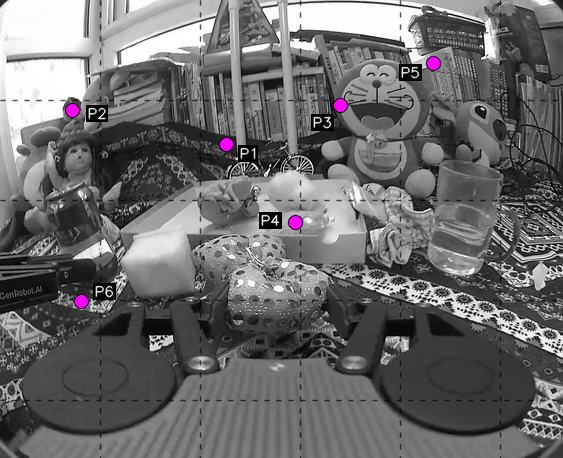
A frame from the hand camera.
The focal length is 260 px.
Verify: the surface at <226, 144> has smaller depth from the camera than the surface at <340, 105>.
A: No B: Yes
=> A
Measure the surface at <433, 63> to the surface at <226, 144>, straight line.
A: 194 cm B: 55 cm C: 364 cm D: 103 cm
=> B
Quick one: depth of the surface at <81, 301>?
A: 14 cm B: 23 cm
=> B
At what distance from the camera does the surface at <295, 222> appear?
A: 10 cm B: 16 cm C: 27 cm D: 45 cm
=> C
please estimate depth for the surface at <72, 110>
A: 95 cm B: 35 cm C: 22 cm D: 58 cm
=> D
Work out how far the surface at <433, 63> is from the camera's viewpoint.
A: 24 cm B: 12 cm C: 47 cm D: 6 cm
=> C
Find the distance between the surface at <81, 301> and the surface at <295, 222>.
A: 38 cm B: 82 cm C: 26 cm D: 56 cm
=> C
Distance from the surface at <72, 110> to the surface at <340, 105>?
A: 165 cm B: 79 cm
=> B
